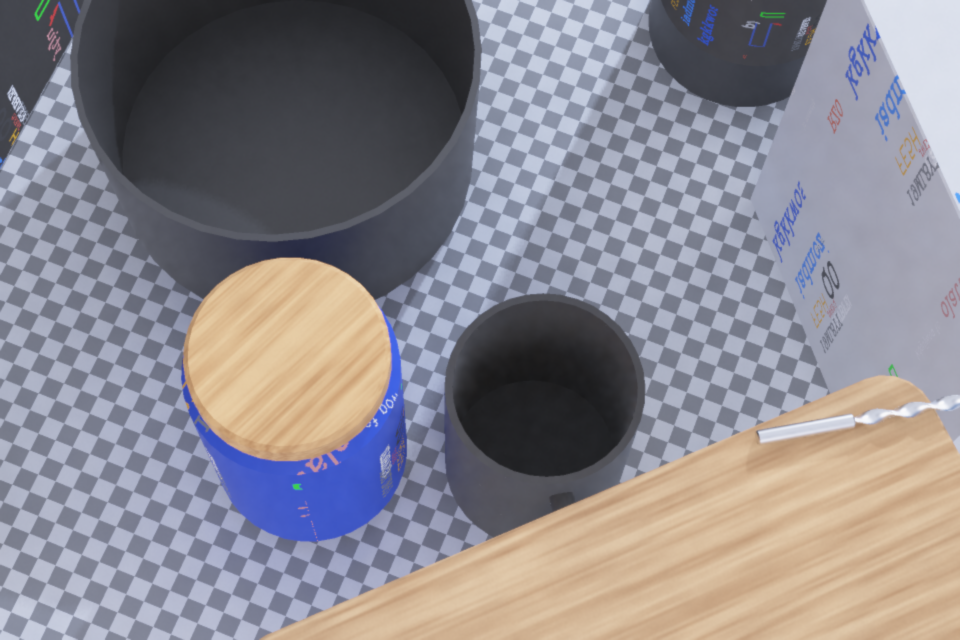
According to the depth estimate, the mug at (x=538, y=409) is 76.6 cm from the camera.
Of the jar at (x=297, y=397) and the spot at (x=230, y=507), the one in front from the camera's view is the jar at (x=297, y=397).
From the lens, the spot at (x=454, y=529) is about 75.1 cm away.
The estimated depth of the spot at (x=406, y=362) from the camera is 77.7 cm.
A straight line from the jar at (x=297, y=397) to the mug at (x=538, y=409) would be 16.2 cm long.
